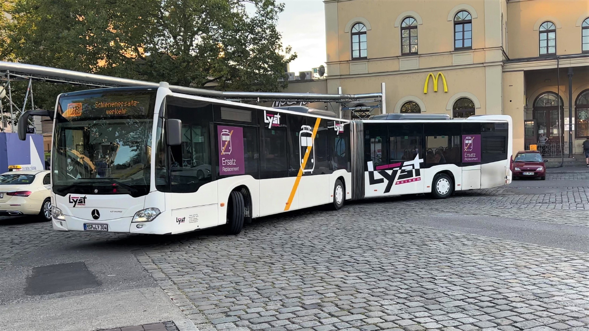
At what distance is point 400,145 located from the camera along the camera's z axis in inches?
707

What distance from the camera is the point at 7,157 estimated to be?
1852 centimetres

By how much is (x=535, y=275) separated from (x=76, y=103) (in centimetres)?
769

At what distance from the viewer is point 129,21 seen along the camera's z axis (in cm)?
2803

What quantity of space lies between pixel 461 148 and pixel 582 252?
10.7 meters

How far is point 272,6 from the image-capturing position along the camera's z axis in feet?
103

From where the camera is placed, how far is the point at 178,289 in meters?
6.40

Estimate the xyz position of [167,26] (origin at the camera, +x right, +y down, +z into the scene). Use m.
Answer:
(-6.81, -7.43, 28.84)

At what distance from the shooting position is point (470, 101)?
33.1m

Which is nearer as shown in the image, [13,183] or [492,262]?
[492,262]

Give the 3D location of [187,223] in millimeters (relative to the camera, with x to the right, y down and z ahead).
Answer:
(-1878, 1021, 9469)

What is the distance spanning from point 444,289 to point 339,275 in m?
1.41

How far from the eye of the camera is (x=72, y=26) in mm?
28547

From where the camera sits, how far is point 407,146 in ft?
59.1

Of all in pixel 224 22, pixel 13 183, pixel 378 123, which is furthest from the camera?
pixel 224 22

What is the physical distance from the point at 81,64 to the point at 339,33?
16.1 m

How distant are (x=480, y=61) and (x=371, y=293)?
29450 millimetres

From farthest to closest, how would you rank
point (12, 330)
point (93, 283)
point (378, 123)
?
point (378, 123) > point (93, 283) > point (12, 330)

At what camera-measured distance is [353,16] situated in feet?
114

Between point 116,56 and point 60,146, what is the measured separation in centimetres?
2064

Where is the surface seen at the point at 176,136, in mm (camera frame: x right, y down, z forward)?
(-1924, -475, 8805)

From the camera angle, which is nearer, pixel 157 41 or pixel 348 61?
pixel 157 41

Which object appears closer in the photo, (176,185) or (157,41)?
(176,185)
